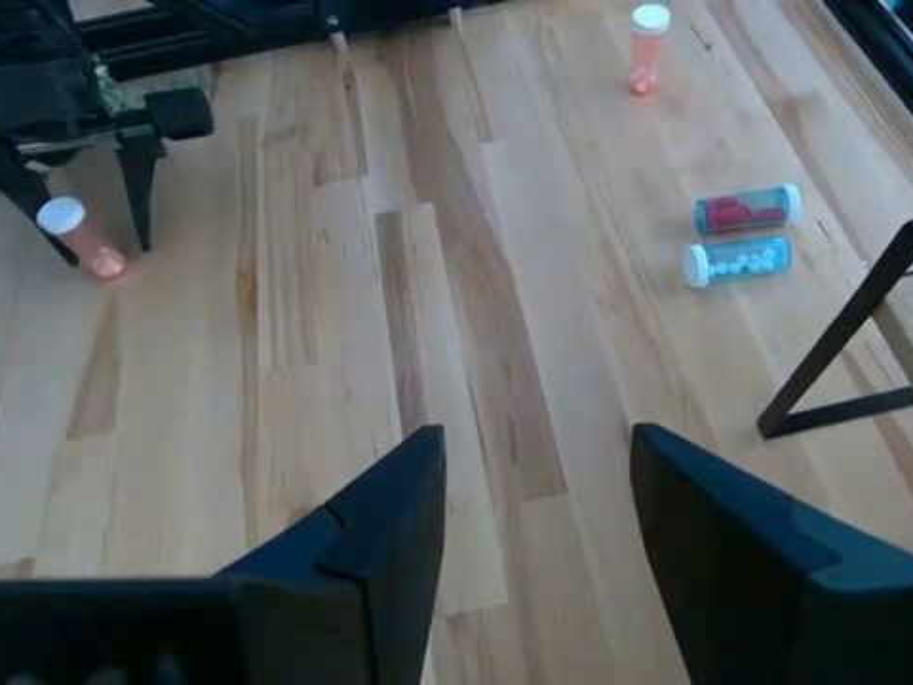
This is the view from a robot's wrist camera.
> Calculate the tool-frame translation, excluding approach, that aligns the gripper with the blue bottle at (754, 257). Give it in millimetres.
Right: 158mm / down: 32mm
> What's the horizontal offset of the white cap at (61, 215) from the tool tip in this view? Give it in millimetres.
Left: 290mm
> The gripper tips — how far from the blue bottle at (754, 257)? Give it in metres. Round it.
Approximately 0.34m
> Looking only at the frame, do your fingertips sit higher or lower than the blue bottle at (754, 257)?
Lower
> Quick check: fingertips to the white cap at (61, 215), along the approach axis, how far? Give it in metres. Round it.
Approximately 0.30m
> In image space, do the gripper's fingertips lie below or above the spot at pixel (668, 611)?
Above
